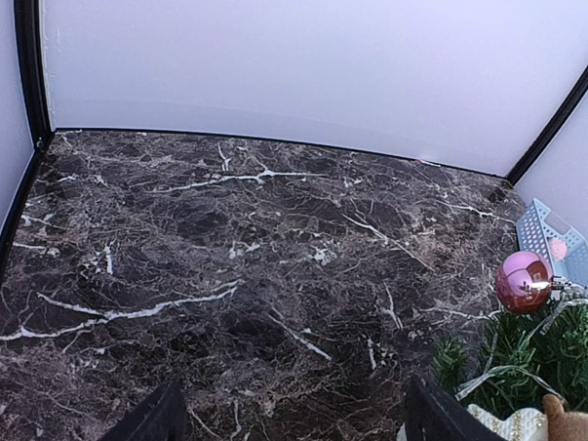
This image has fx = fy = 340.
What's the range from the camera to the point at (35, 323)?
25.8 cm, roughly.
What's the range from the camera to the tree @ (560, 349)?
15.0 cm, roughly.
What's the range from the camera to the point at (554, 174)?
76.3 cm, roughly.
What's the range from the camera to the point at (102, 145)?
44.7 cm, roughly.
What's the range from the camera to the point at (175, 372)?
28.4 cm, roughly.
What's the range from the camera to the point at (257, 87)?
52.6 cm, roughly.
